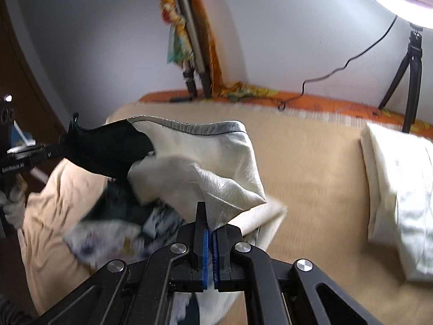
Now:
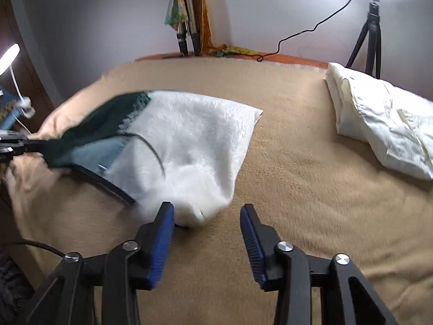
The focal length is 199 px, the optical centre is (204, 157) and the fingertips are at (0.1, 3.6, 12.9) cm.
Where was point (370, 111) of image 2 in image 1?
[409, 218]
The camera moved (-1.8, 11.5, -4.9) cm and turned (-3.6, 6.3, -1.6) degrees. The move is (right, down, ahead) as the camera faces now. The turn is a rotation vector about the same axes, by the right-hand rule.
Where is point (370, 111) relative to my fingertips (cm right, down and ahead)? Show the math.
Match in image 1: (409, 218)
Lens distortion: too large to triangulate
Depth ≈ 18.5 cm
Right of the camera ≈ 21.4 cm
Down from the camera ≈ -5.9 cm
Offset = (right, down, depth) - fingertips = (21.4, -5.9, 18.5) - (0.1, 3.6, 12.9) = (21.3, -9.5, 5.6) cm
Between the fingers? no
